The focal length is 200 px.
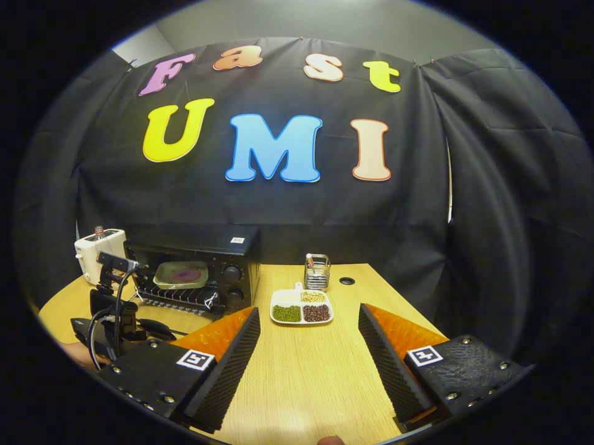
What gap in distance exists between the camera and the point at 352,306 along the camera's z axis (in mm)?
485

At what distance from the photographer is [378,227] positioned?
80.7 centimetres

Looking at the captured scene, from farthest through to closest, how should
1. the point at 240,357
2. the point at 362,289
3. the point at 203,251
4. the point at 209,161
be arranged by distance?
the point at 209,161, the point at 362,289, the point at 203,251, the point at 240,357

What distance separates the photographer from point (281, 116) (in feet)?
2.381

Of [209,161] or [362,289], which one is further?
[209,161]

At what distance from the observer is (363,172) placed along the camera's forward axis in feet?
2.538

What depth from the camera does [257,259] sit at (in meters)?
0.549

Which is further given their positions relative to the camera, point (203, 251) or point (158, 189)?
point (158, 189)

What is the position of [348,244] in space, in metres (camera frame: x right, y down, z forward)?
(0.212, 0.104, 0.797)

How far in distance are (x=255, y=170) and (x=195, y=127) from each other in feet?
1.237

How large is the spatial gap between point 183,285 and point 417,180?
1.055 m

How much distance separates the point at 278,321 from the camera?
0.397m

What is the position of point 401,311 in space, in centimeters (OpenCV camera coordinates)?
(28.5, 27.9, 43.6)

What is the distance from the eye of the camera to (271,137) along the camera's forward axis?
2.356ft

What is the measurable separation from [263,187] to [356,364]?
0.701 metres

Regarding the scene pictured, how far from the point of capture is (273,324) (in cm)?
40.4

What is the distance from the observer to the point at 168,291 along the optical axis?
1.332 feet

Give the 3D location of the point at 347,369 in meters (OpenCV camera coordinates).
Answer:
(0.088, 0.306, 0.255)

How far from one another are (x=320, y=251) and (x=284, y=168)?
1.308 ft

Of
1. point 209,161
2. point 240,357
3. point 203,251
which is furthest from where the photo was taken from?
point 209,161

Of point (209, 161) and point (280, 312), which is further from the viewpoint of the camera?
point (209, 161)

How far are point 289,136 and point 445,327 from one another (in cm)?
138.2

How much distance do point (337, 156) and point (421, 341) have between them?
79.6 centimetres
